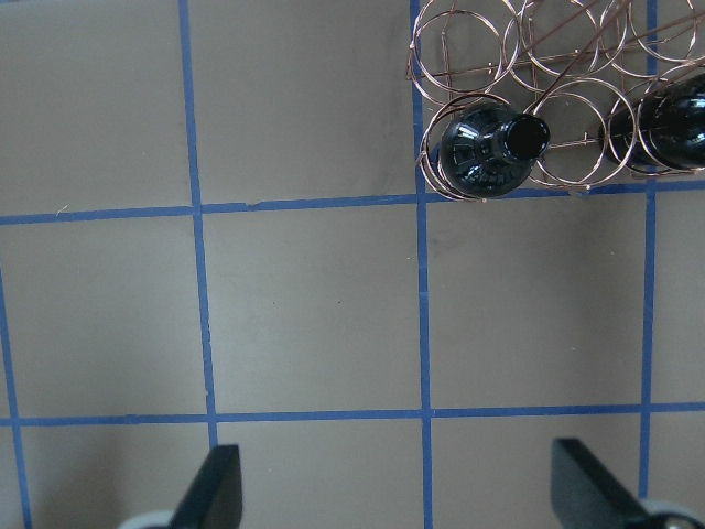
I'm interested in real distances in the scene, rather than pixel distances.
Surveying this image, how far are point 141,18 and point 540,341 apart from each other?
0.550 metres

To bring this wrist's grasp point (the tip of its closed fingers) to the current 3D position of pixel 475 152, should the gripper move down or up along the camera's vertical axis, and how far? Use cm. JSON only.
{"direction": "up", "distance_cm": 13.8}

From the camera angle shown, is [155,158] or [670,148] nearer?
[670,148]

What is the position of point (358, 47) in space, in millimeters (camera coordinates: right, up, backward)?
(0, 222, -530)

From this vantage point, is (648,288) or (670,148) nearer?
(670,148)

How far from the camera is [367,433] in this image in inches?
22.71

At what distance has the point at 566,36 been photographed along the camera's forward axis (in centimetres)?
51.8

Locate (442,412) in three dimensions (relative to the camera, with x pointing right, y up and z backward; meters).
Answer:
(0.093, -0.169, -0.569)

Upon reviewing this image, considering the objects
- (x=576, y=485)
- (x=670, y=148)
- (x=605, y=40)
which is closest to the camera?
(x=576, y=485)

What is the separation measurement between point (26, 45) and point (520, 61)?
52.8 centimetres

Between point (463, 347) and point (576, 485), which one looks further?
point (463, 347)

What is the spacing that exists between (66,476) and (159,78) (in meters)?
0.476

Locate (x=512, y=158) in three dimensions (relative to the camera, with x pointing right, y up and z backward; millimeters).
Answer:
(89, 60, -296)

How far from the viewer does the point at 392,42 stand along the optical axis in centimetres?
52.7

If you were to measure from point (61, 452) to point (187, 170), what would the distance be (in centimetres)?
36.9

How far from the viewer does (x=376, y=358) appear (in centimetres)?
56.6

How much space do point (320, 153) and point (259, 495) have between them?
39.8 cm

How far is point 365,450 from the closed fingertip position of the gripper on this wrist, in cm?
44.7

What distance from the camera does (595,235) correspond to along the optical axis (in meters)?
0.538

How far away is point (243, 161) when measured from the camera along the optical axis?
21.64 inches

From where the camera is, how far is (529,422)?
0.565 m

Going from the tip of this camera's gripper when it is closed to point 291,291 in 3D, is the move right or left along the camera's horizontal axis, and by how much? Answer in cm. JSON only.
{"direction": "left", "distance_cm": 8.6}

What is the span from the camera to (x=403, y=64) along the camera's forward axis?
20.85 inches

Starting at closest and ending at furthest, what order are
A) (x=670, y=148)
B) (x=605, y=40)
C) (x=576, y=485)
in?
1. (x=576, y=485)
2. (x=670, y=148)
3. (x=605, y=40)

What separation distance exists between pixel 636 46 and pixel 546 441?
1.406 ft

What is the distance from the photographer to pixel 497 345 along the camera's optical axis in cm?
55.7

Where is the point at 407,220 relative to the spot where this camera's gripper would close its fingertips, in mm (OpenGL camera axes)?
(41, 103, -388)
